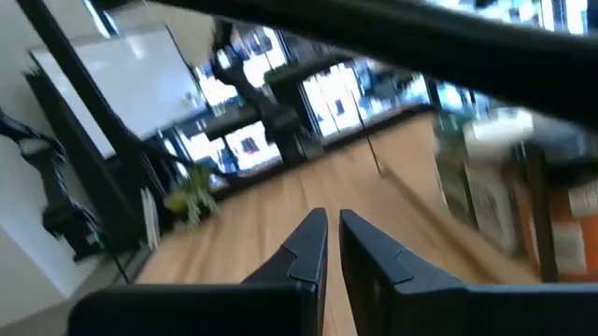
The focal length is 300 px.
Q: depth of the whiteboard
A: 301.9 cm
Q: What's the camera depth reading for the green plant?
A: 68.6 cm
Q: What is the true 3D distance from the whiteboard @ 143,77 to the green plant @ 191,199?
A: 288.3 cm
